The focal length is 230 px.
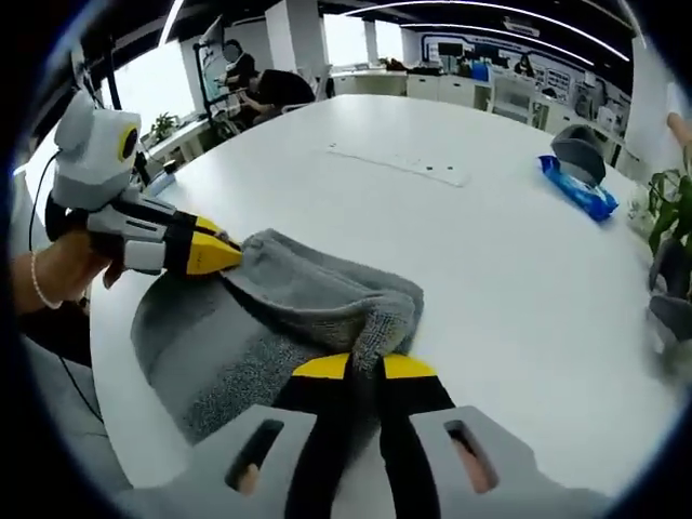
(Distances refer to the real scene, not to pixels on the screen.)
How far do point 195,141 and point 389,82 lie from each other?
2.707 metres

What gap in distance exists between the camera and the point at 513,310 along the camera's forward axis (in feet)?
0.499

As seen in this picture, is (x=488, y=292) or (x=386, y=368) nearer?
(x=386, y=368)

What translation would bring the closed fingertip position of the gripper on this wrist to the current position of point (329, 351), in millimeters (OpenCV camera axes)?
(-28, 2, -4)

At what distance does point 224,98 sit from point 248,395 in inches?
81.36

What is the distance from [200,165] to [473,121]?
769mm

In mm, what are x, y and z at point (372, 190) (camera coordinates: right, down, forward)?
(19, -79, 282)

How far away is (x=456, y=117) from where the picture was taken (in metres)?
0.528

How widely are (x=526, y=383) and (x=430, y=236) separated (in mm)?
161

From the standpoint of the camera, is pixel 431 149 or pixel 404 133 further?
pixel 404 133

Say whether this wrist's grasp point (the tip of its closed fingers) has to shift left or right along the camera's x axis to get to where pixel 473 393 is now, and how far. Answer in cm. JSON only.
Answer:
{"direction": "right", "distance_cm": 6.5}

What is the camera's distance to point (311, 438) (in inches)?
1.90

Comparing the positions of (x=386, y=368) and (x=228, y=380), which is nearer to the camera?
(x=386, y=368)

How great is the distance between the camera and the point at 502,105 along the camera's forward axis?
63.48 inches

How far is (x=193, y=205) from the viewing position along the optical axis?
332 mm

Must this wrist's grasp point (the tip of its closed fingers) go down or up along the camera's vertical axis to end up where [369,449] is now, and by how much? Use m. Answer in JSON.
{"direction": "down", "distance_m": 0.056}

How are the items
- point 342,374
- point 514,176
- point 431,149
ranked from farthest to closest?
point 431,149 > point 514,176 > point 342,374

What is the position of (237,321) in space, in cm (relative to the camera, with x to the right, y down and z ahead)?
(-8.3, 4.7, 13.8)

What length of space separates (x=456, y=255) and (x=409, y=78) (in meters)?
2.752

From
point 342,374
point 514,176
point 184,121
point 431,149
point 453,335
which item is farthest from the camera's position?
point 184,121

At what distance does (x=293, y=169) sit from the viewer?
1.165 feet

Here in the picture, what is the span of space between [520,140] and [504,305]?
0.505 metres

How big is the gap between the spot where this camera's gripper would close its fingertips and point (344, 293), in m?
0.037

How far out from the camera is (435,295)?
17.3 cm

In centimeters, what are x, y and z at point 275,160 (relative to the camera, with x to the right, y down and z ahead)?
(-16.0, -17.9, 39.7)

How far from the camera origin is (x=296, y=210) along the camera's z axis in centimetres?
27.1

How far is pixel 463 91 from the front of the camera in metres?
1.749
